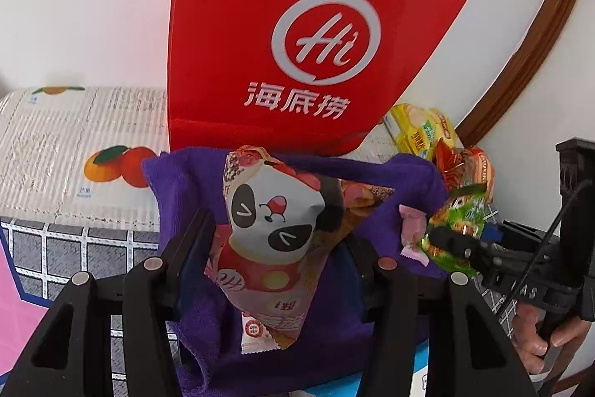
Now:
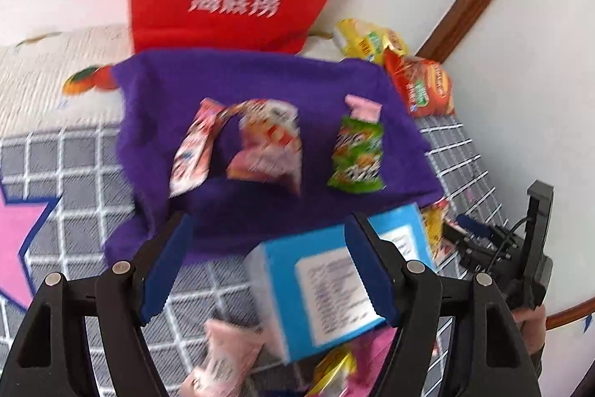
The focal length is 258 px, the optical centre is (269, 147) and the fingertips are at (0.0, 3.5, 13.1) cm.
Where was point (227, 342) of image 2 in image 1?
out of view
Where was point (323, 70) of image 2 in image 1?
[380, 174]
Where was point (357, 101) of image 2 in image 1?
[409, 213]
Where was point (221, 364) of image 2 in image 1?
out of view
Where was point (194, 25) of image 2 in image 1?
[245, 122]
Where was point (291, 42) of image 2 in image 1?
[350, 140]
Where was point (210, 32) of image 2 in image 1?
[265, 129]
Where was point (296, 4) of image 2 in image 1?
[365, 105]
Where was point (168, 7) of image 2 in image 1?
[218, 98]
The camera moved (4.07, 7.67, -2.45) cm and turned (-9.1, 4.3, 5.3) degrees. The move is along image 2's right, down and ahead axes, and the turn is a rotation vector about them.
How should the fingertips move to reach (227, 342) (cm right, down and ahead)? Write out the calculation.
In image 1: out of view, so can't triangulate
Depth by eye ≈ 14.4 cm
Right of the camera ≈ -3.0 cm
Down from the camera ≈ 13.9 cm
From the fingertips = (right, down, depth) - fingertips = (-3.0, 13.9, 14.4) - (0.0, 3.5, 13.1) = (-3.0, 10.4, 1.3) cm
Between the fingers? no
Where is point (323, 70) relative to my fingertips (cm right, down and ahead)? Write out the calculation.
In image 1: (380, 174)
Lens distortion: too large to triangulate
Depth by eye ≈ 32.1 cm
Right of the camera ≈ 7.1 cm
Down from the camera ≈ -10.2 cm
From the fingertips = (right, down, depth) - fingertips = (7.1, -10.2, 32.1) - (0.0, 3.5, 13.1) = (7.1, -13.7, 19.0) cm
Between the fingers? no
